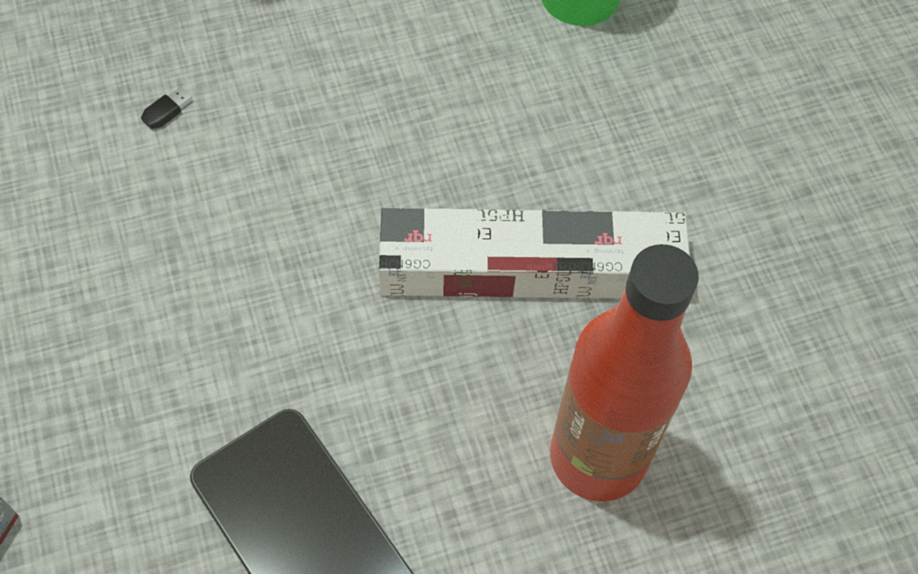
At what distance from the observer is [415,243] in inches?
30.52

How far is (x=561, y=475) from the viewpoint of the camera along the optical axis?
73.5 centimetres

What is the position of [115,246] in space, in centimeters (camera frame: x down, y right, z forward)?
(-2.6, -22.4, 80.9)

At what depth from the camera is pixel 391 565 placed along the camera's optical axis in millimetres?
708

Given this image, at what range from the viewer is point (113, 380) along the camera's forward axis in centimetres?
76.6

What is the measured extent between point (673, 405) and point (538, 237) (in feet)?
0.625

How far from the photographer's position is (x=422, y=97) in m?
0.871

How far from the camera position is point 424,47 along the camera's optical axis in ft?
2.924

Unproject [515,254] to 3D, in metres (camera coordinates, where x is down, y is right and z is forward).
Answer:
(-0.020, 0.035, 0.774)

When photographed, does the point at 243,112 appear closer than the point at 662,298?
No

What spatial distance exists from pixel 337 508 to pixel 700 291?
27.3 cm

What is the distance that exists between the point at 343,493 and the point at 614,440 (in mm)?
174

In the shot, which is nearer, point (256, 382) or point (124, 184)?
point (256, 382)

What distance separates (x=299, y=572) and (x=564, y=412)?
0.178 meters

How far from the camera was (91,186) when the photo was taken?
830mm

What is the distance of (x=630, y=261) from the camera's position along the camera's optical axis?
773 millimetres

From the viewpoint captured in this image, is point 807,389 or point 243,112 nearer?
point 807,389

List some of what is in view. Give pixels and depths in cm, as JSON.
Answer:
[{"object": "bottle", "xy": [626, 379], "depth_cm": 60.0}]
